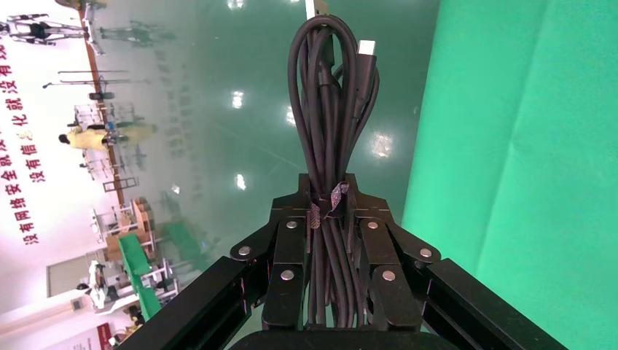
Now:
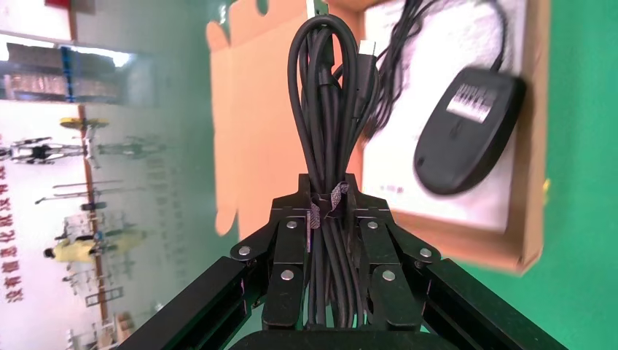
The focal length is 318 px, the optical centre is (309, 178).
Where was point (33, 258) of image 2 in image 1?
[48, 143]
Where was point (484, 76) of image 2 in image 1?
out of view
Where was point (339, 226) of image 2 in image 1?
moved
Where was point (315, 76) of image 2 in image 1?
moved
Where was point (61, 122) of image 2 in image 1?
[57, 0]
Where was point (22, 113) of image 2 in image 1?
out of view
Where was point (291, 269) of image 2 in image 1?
on the gripper
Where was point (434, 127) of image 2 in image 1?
out of view
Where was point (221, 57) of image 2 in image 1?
out of view
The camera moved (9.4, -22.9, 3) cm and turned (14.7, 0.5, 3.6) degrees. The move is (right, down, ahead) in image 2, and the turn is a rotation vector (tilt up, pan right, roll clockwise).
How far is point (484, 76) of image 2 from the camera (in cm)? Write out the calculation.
Same point in image 1: out of view, so can't triangulate
Depth: about 22.8 cm
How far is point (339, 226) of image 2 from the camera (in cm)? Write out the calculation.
Same point in image 1: it moved, so can't triangulate
Depth: about 15.3 cm
